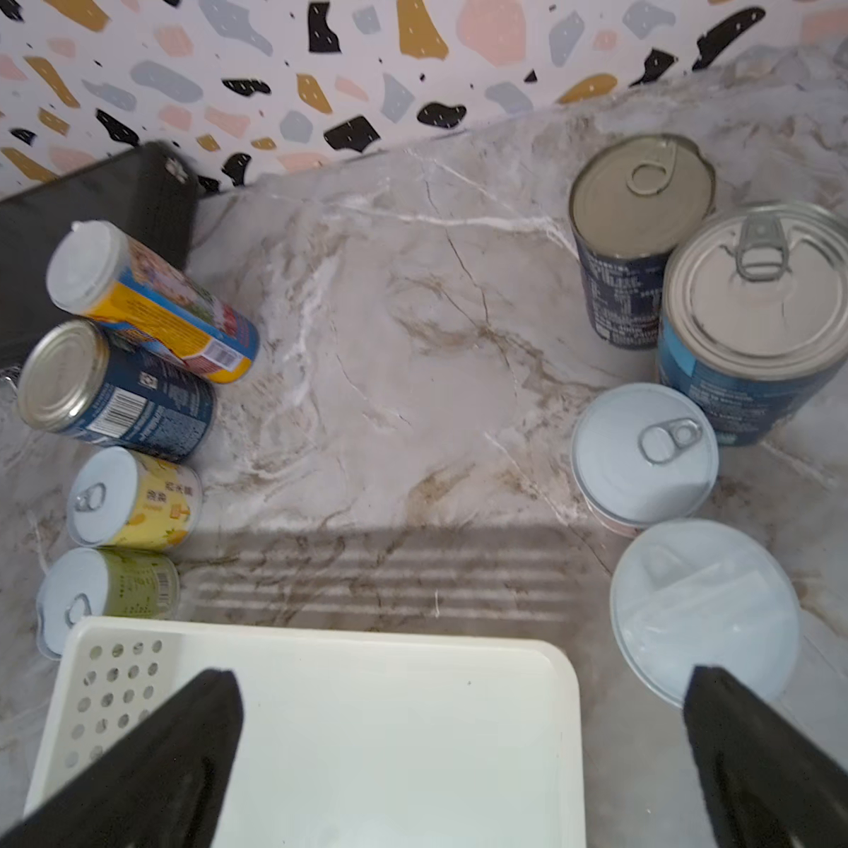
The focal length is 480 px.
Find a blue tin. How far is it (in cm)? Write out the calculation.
Pixel: (767, 323)
Edges: (693, 234), (832, 378)
Span in the image = √((832 - 693)² + (378 - 234)²) = 200 px
Actual span ≈ 8.6 cm
Depth = focal length · actual span / span in the image = 480 · 8.6 / 200 = 20.6 cm
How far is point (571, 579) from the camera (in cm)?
30.6
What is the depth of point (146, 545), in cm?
39.1
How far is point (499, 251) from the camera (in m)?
0.399
